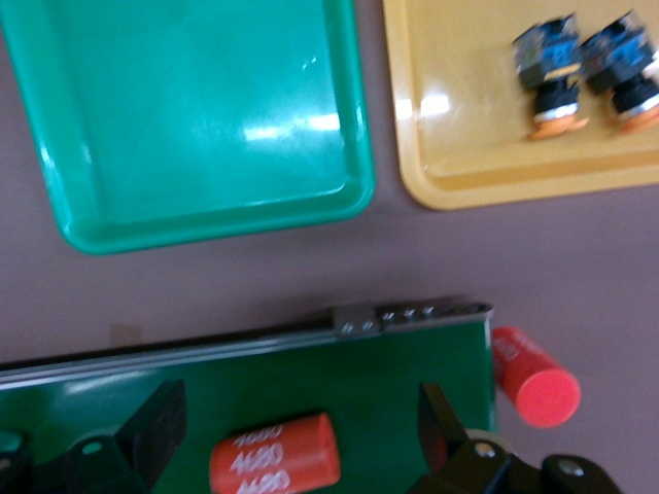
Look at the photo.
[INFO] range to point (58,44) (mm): 307
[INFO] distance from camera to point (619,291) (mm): 348
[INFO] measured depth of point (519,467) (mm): 103
